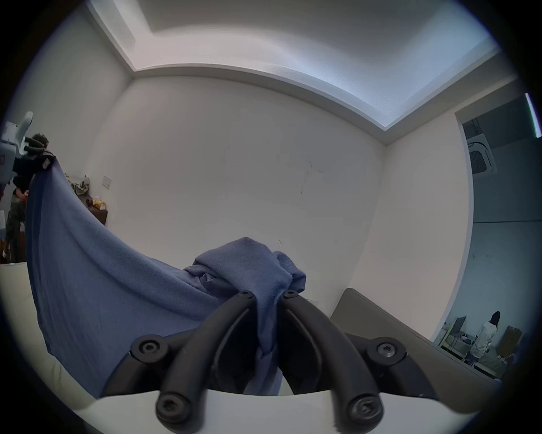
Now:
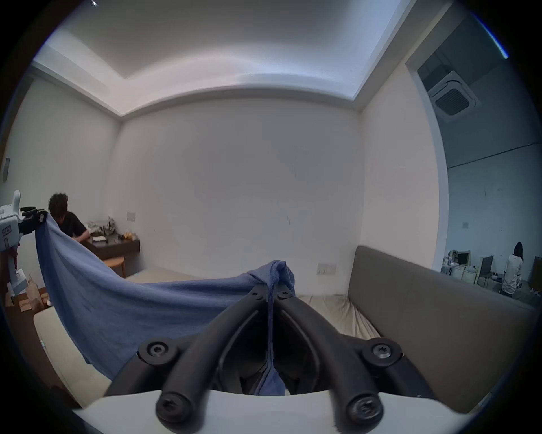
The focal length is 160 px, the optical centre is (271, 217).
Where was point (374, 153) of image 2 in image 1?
[393, 194]
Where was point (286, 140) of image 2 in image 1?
[302, 149]
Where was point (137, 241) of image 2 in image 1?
[105, 212]
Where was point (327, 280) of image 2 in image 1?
hidden
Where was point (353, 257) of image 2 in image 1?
[338, 298]
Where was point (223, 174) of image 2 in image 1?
[218, 165]
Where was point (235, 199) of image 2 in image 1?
[224, 199]
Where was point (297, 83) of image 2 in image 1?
[333, 94]
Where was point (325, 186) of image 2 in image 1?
[330, 214]
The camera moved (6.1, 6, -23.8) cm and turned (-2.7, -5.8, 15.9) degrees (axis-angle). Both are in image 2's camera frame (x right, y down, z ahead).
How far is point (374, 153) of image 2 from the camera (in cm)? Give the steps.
In image 1: (393, 194)
Lens distortion: too large to triangulate
Depth ≈ 113.7 cm
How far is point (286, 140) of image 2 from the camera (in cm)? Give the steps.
In image 1: (302, 149)
Lens distortion: too large to triangulate
Depth ≈ 134.3 cm
